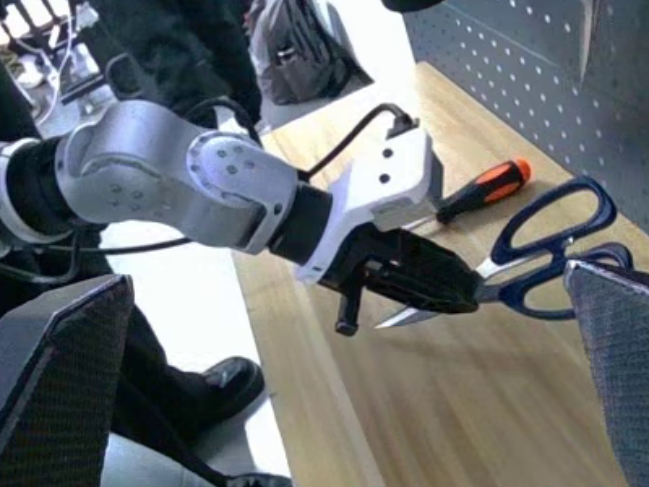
Which one is more distant from the lens: pixel (x=485, y=116) or pixel (x=399, y=478)?
(A) pixel (x=399, y=478) (B) pixel (x=485, y=116)
B

Need to know the nearer one: pixel (x=375, y=286) or pixel (x=631, y=443).
(A) pixel (x=375, y=286) (B) pixel (x=631, y=443)
B

Depth of pixel (x=362, y=245) from the viewer?
(A) 375 millimeters (B) 248 millimeters (C) 568 millimeters
A

What's the depth to pixel (x=21, y=388)?
(A) 66 millimeters (B) 37 millimeters (C) 116 millimeters
A

Judge whether pixel (x=456, y=450) lies more than 160 millimeters away from the camera.
(A) No (B) Yes
B

Distance from pixel (x=21, y=388) to pixel (x=375, y=286)?
(A) 518 millimeters (B) 228 millimeters (C) 780 millimeters (D) 344 millimeters
D

